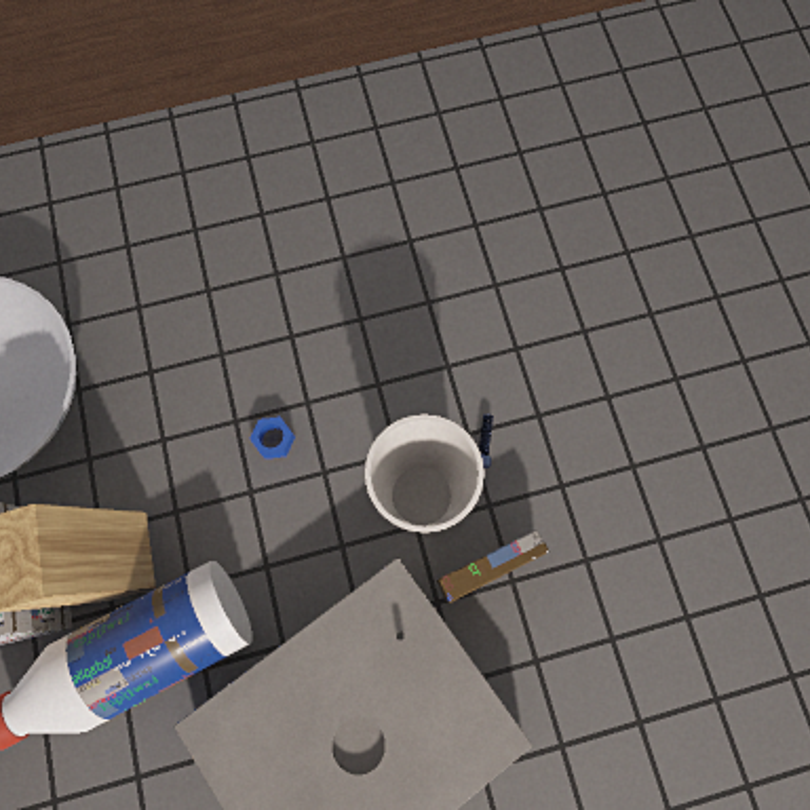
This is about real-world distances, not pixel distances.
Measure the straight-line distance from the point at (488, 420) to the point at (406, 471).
About 6.8 cm
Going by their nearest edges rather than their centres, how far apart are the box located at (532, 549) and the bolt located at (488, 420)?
About 5.2 cm
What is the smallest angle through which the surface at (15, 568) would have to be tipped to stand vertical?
About 73°
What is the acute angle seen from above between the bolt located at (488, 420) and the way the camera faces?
About 10°
